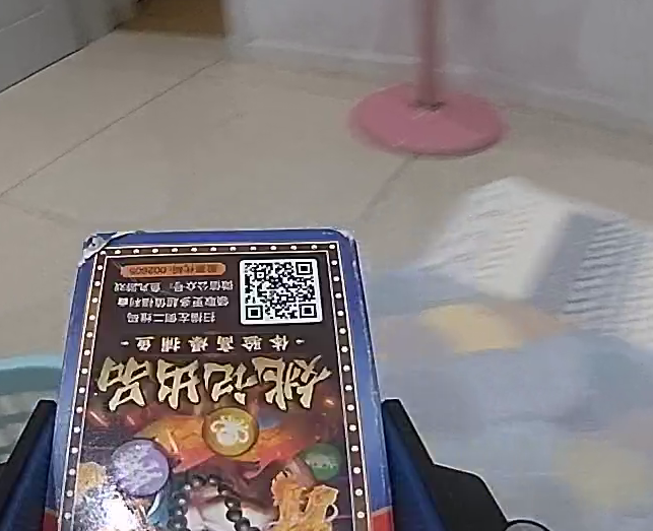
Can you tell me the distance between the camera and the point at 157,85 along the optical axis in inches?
69.52

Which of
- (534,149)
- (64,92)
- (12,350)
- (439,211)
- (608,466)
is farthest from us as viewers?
(64,92)

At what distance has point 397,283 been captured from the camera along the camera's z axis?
1.340 ft

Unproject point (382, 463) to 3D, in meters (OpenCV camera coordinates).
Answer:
(0.010, 0.033, 0.101)

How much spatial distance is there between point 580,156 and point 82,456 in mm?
1441

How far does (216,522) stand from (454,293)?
324mm

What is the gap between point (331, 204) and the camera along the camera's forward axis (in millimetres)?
1222

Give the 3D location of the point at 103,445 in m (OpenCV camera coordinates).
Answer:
(-0.037, 0.031, 0.099)

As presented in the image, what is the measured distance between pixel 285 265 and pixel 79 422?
2.01 inches

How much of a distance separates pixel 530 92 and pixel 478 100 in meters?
0.153

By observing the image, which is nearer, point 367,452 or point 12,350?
point 367,452

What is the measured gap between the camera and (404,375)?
345mm

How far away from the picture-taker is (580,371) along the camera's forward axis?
1.124ft

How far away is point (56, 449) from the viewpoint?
97 mm

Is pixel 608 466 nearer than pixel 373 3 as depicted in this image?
Yes

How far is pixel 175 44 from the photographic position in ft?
6.882

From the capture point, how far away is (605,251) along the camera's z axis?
44.1 cm

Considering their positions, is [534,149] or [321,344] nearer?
[321,344]

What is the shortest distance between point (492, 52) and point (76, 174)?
42.76 inches

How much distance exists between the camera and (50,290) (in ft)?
3.377

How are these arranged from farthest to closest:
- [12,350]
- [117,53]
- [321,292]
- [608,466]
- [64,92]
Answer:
[117,53] → [64,92] → [12,350] → [608,466] → [321,292]

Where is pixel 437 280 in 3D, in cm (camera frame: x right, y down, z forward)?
(7.3, 1.0, 41.0)

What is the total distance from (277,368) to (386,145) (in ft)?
4.335
